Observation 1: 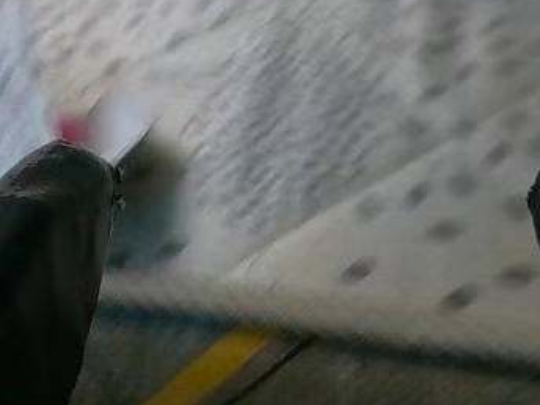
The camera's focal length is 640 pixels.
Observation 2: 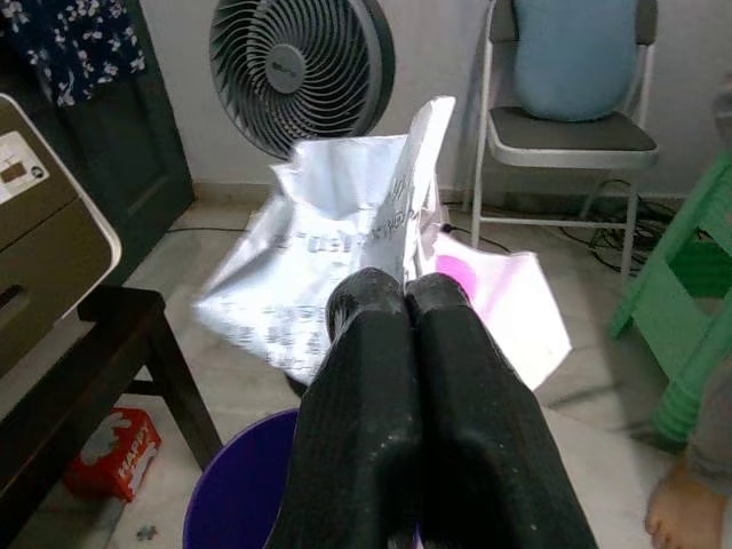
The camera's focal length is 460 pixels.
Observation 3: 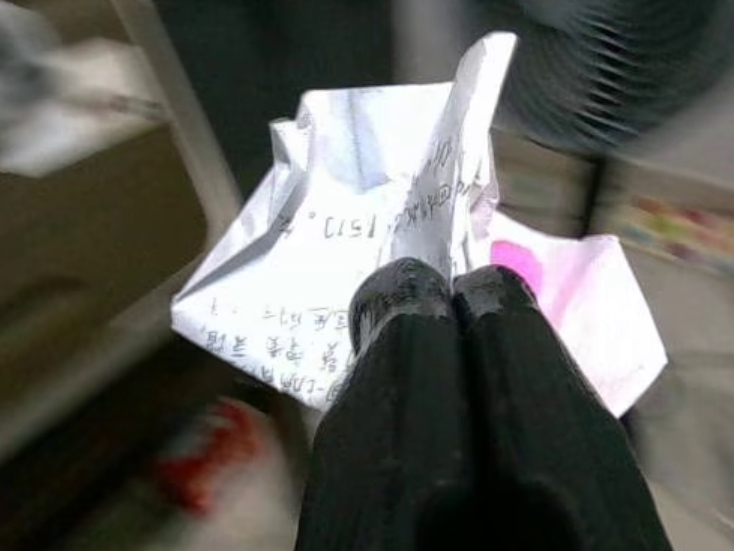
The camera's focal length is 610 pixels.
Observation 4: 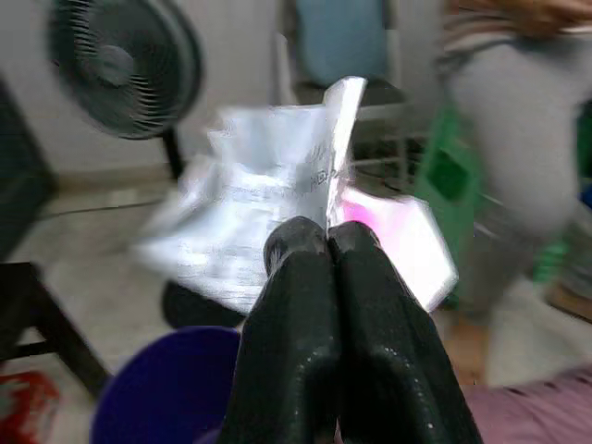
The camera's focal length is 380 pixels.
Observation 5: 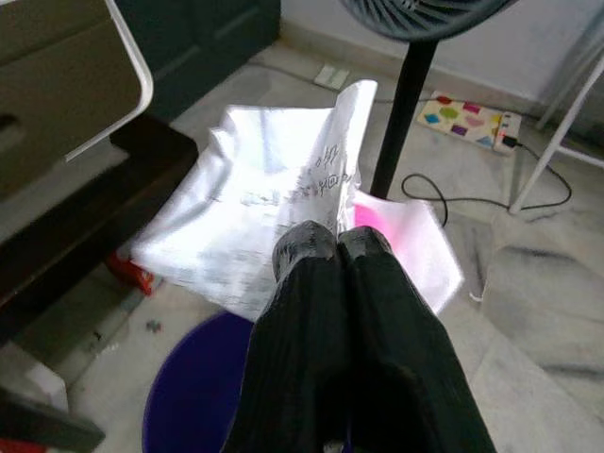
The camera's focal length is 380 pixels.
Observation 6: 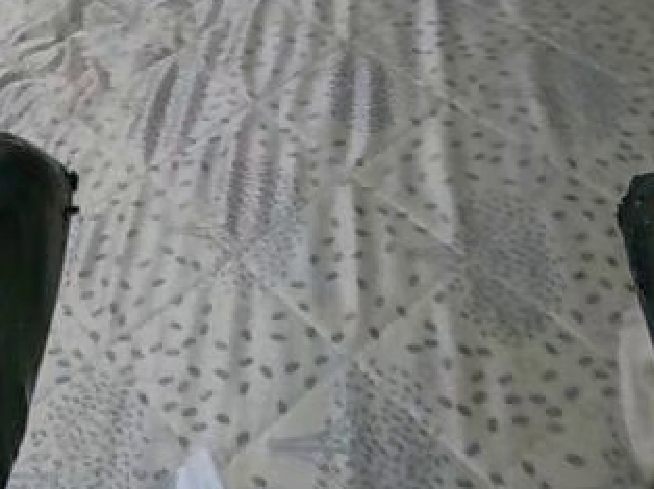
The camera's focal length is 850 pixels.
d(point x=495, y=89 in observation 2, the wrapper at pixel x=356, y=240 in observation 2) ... 1267 millimeters.
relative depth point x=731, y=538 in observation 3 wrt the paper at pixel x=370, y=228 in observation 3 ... 632 millimeters.
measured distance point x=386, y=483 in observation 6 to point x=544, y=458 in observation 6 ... 79 millimeters.
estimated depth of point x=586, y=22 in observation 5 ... 949 millimeters.
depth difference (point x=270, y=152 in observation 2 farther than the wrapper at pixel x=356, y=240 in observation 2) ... 529 millimeters.
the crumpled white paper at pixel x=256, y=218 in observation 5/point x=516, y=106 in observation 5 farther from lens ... Point x=516, y=106 in observation 5.
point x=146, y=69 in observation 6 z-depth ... 639 millimeters.
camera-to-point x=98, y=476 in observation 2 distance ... 830 millimeters.
